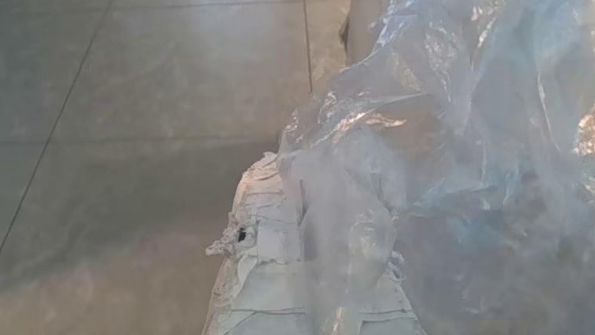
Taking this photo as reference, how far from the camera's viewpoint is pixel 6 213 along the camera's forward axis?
962mm

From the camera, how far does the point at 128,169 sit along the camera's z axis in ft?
3.453

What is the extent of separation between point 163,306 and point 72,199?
1.084 ft

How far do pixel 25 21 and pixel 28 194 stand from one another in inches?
29.65

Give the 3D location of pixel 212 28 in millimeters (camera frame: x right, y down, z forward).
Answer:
(-241, -390, 1454)

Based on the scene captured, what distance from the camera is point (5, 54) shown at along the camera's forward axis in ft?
4.521

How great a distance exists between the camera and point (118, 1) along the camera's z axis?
5.183ft

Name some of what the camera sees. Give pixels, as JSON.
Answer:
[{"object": "trash bag", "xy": [519, 153]}]

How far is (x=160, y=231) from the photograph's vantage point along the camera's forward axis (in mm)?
934

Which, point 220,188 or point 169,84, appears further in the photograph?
point 169,84

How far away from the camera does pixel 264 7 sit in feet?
5.050

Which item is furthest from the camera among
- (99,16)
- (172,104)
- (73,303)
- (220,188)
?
(99,16)

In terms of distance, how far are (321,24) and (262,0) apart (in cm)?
22.9

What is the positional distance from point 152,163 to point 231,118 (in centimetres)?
21.3

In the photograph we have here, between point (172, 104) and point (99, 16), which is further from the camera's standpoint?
point (99, 16)

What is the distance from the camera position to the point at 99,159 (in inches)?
42.38

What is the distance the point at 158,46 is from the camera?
1.396m

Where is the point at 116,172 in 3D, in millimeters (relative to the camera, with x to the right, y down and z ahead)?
(-379, 11, 1045)
